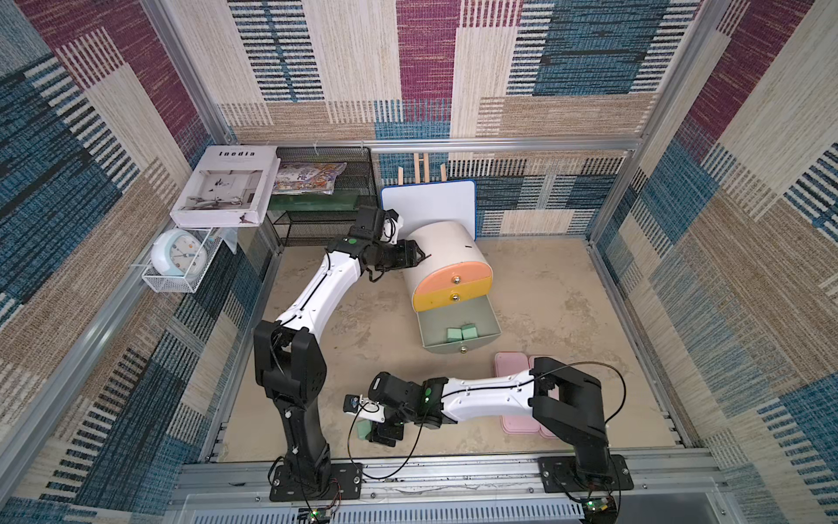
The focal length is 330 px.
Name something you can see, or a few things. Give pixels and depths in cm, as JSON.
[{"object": "white magazine book", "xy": [229, 186], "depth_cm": 76.4}, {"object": "black wire shelf", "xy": [319, 194], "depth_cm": 82.9}, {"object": "blue framed whiteboard", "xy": [455, 201], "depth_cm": 106.9}, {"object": "white alarm clock", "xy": [175, 252], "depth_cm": 65.8}, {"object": "colourful snack bag", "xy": [311, 177], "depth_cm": 85.5}, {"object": "white wire basket", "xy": [181, 257], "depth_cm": 66.6}]
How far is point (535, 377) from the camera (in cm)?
50.1
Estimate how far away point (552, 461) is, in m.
0.77
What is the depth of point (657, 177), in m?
0.93
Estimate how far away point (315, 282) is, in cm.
56.7
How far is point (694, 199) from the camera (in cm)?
80.3
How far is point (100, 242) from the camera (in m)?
0.59
